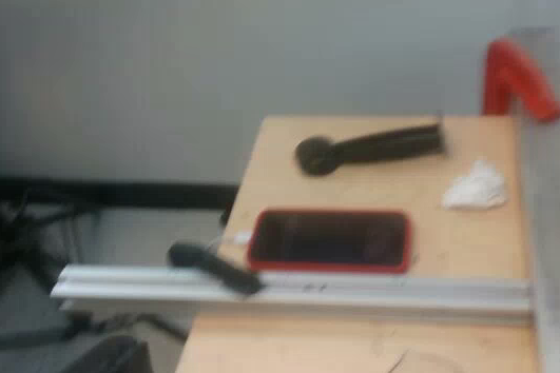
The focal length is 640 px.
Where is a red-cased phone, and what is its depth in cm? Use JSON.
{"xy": [330, 239], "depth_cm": 58.9}
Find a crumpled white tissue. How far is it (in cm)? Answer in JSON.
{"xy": [475, 187], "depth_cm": 61.3}
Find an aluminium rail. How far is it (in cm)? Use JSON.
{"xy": [314, 291], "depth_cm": 53.3}
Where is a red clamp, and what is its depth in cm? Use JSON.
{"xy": [520, 79], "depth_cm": 64.7}
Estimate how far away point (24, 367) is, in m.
1.398
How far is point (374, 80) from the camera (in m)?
1.161
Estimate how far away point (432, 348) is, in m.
0.511
